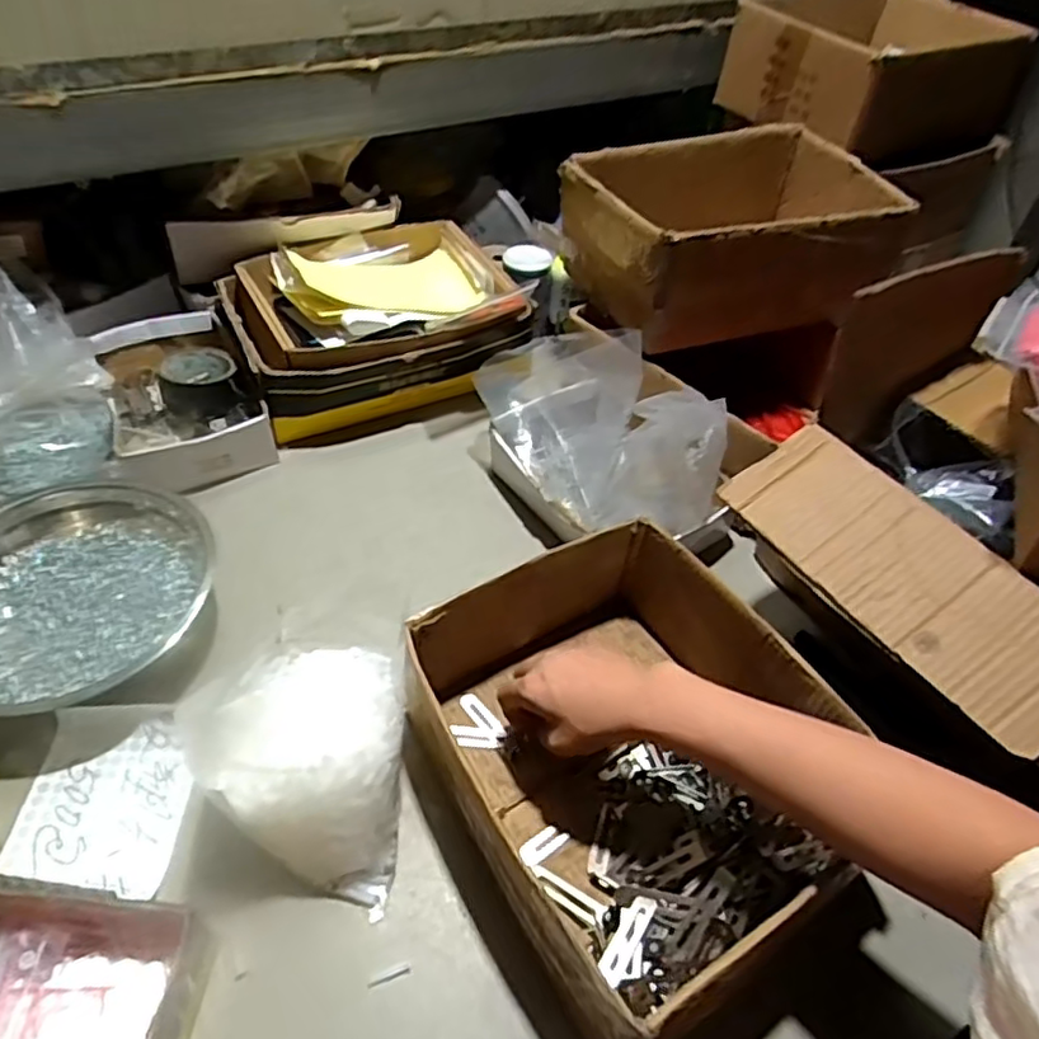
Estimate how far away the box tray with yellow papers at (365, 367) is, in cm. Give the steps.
Edge pixels: (256, 378), (525, 293)
Real size ≈ 36.0 cm
Size in pixels = √((525 - 256)² + (378 - 293)²) = 282 px
Focal length ≈ 740 px
Depth = focal length · real size / size in pixels = 740 · 36.0 / 282 = 94.5 cm
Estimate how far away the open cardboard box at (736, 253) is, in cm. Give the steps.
Edge pixels: (567, 258), (917, 206)
Real size ≈ 42.3 cm
Size in pixels = √((917 - 567)² + (258 - 206)²) = 354 px
Depth = focal length · real size / size in pixels = 740 · 42.3 / 354 = 88.4 cm
